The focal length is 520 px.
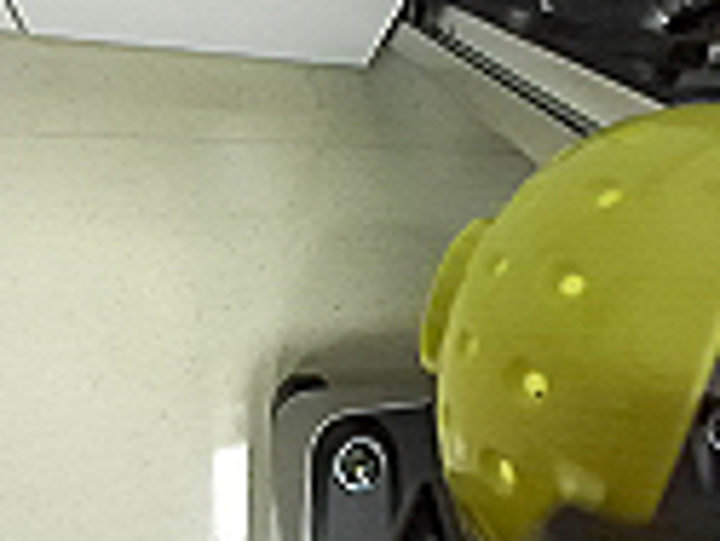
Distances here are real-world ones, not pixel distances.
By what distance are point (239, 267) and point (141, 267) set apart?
0.145 meters

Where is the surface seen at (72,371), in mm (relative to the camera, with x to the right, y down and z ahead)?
(-420, 148, 798)

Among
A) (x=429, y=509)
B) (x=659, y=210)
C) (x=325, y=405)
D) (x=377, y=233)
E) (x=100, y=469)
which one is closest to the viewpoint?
(x=659, y=210)

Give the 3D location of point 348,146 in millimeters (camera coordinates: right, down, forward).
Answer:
(-19, -224, 948)

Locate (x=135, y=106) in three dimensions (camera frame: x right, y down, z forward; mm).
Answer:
(-358, -264, 866)

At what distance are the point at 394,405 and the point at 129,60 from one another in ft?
2.304

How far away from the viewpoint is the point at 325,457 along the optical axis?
1.825ft

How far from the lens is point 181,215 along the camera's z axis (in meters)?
0.860

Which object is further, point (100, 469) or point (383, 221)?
point (383, 221)

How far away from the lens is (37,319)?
796 millimetres

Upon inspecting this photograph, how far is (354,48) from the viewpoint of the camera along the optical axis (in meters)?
0.827

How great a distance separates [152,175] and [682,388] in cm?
88.6

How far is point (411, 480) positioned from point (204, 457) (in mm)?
387

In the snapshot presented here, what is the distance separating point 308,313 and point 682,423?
82.7 centimetres

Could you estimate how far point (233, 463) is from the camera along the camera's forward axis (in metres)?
0.828

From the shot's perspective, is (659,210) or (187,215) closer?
(659,210)

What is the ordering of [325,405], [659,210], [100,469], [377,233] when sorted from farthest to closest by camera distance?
[377,233]
[100,469]
[325,405]
[659,210]

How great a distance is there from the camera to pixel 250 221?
2.906 feet

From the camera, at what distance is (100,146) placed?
84.4 cm

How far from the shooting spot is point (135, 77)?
2.866 ft

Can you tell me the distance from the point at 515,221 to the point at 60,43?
0.949 metres

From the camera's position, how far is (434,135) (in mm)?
998

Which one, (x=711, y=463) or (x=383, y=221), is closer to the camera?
(x=711, y=463)
